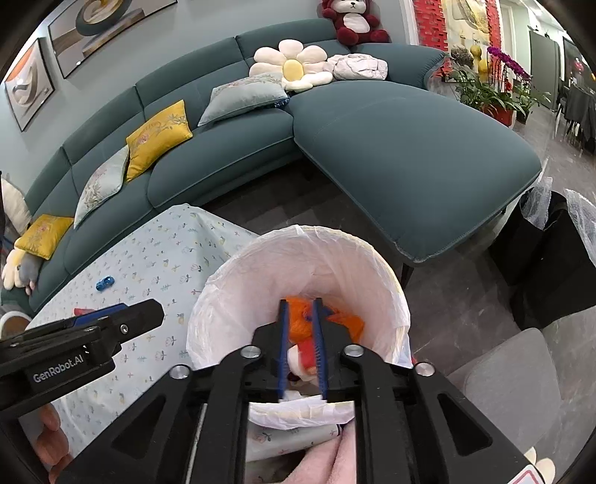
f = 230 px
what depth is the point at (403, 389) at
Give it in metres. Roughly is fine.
The point at (403, 389) sits about 0.06m away.
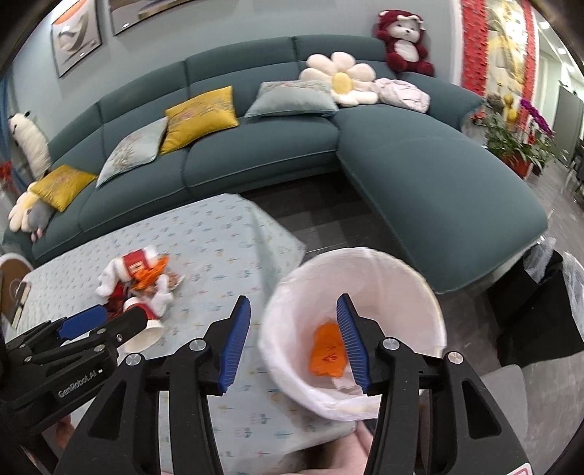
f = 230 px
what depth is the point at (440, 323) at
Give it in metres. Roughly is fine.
The point at (440, 323) sits about 0.26m away.
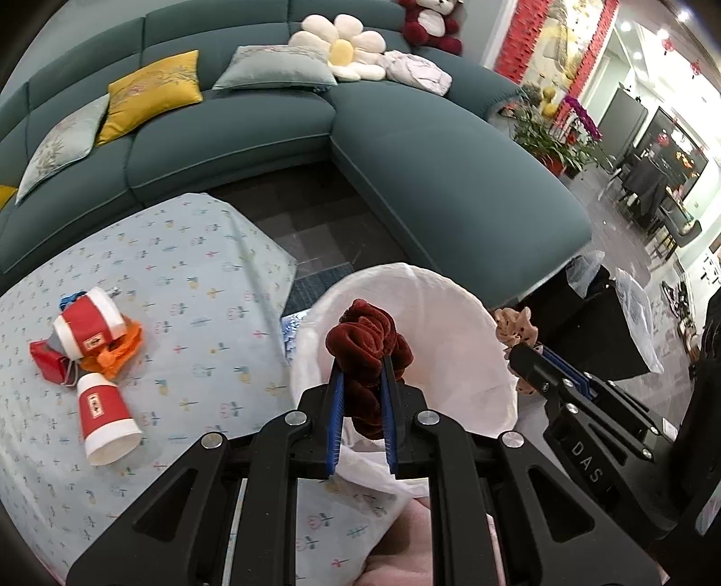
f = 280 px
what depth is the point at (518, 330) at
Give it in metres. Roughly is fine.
The point at (518, 330) sits about 0.16m away.
